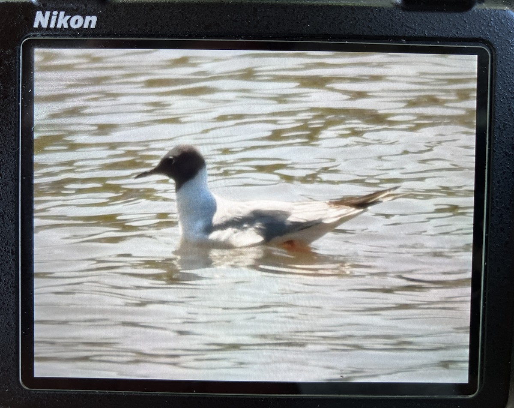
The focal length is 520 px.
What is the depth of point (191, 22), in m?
0.07
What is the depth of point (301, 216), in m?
0.07
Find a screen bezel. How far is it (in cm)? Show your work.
Pixel: (264, 387)
Edges: (23, 232), (483, 228)
Span in pixels = √((483 - 23)² + (232 - 228)²) = 460 px
Actual span ≈ 6.5 cm
Depth = focal length × actual span / span in pixels = 520 × 6.5 / 460 = 7.3 cm
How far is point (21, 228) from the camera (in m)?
0.07
